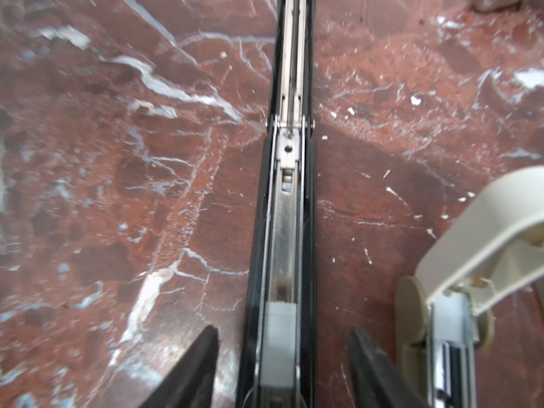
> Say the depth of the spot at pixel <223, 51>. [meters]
~0.174 meters
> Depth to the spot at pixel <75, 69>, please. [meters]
~0.182 meters
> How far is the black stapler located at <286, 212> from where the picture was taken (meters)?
~0.103 meters
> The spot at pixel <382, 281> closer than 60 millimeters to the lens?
nope
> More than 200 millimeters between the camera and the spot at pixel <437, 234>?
nope
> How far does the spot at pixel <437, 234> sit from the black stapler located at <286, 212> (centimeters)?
~8.6 centimeters
